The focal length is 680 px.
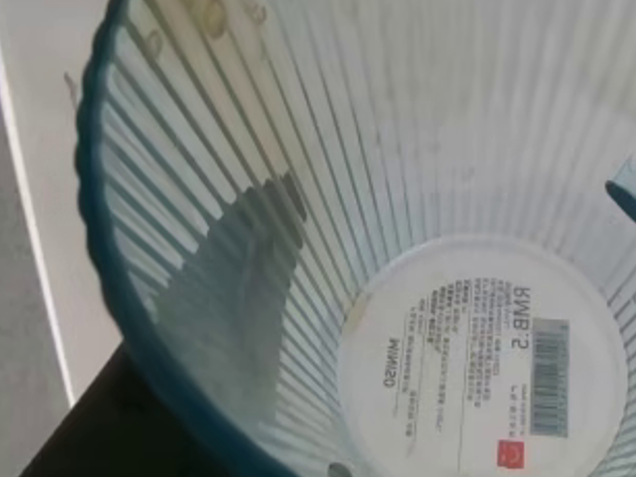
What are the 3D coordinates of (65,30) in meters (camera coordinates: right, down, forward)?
(-0.109, -0.092, 0.321)

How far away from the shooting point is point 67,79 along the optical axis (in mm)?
341

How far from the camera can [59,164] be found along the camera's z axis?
15.05 inches

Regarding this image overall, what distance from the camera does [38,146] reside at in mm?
377

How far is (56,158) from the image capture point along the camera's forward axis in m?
0.380

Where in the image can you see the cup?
[483, 359]

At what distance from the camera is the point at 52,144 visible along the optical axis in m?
0.373

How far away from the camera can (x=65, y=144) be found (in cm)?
37.0

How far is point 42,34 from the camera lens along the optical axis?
32.7cm

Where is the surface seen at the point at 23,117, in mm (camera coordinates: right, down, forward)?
(-144, -61, 365)

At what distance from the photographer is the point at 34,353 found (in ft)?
1.575
